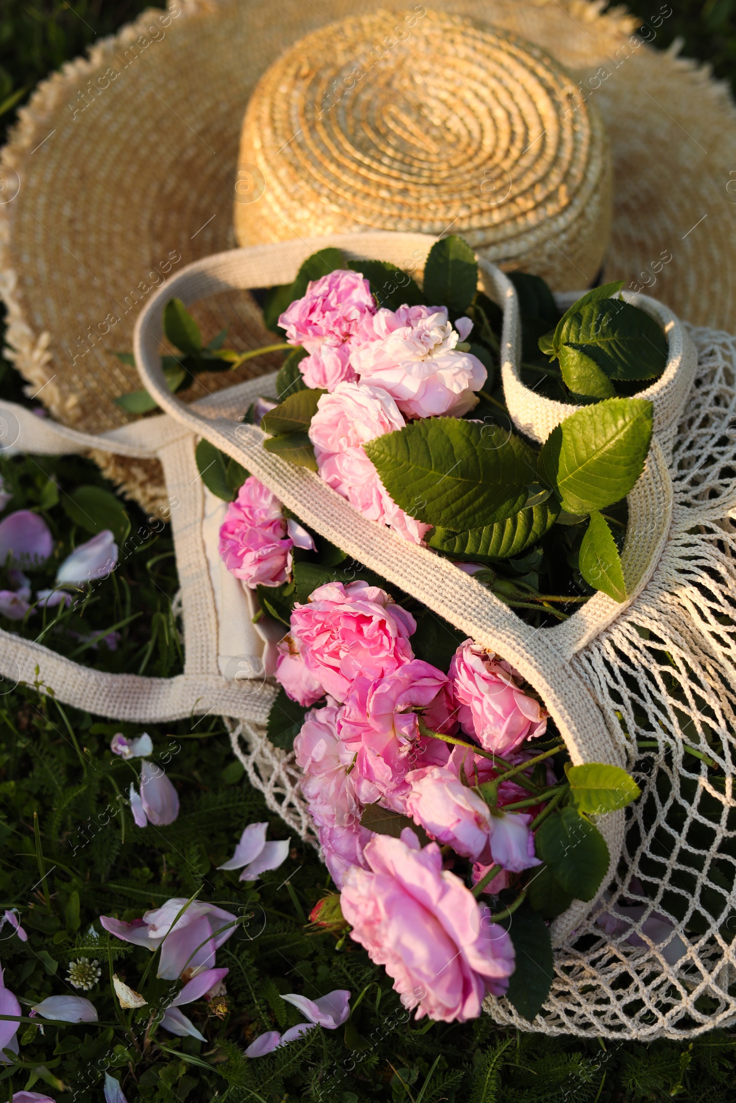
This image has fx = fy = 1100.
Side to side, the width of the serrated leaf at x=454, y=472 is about 40 mm.
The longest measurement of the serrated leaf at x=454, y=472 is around 63 mm.
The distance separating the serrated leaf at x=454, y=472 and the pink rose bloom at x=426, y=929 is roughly 161 mm.
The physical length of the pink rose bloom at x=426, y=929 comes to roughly 63 mm.
